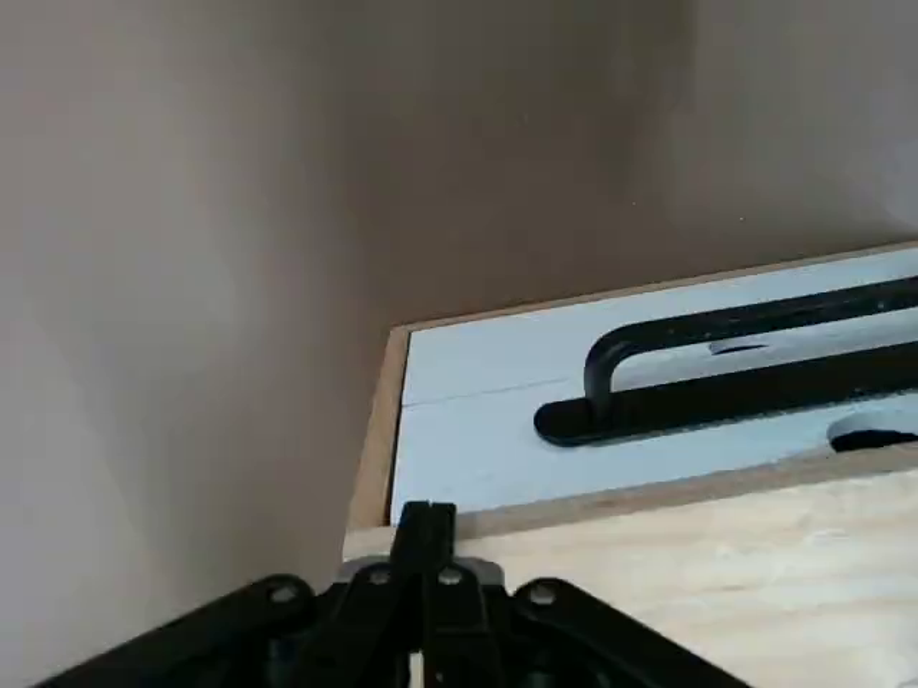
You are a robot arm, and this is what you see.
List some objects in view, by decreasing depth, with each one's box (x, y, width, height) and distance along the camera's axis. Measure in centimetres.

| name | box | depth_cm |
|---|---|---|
| black metal handle | [535, 277, 383, 169] | 20.9 |
| wooden box | [344, 244, 574, 444] | 16.8 |

